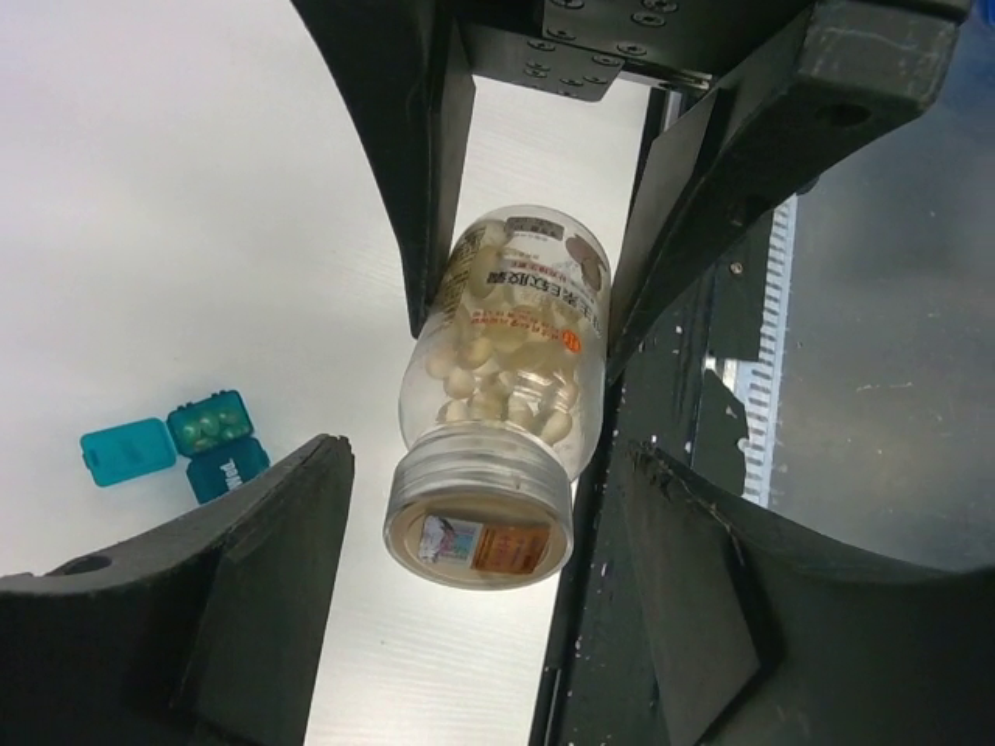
<question>Can the hand, opened 9 cm, get around the vial?</question>
<answer>yes</answer>
<question>Let me know the depth of the vial. Measure in cm. Just the number.</question>
<answer>13.4</answer>
